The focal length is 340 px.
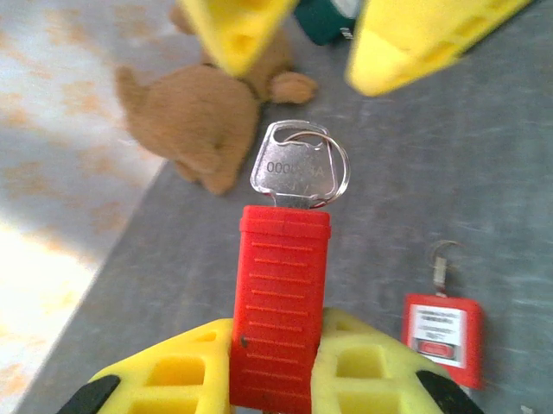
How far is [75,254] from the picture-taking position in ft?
1.764

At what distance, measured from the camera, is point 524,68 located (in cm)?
25.1

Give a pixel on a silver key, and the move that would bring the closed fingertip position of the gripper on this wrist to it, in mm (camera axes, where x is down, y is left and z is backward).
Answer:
(298, 172), offset (-44, -6, 1)

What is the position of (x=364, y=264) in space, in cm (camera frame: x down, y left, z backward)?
(4.4, -7.1, -26.2)

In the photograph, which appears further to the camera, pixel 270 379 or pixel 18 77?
pixel 18 77

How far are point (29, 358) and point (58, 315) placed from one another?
7.4cm

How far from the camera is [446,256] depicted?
22.6 centimetres

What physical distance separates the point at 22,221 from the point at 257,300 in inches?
21.35

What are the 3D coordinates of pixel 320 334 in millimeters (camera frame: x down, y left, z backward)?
(29, -11, -76)

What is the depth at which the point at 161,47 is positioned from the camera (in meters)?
0.557

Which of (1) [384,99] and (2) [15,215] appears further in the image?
(2) [15,215]

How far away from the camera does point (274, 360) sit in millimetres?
74

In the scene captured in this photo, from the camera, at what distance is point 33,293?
20.12 inches

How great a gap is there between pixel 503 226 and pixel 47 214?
562 mm

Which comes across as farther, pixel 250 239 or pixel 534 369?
pixel 534 369

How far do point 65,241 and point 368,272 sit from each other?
0.477 metres

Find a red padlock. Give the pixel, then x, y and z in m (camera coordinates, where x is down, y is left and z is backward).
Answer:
(471, 336), at (0.069, -0.107, -0.180)

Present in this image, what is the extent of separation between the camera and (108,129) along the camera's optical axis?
533 millimetres

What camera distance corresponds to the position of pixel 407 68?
11.8 cm
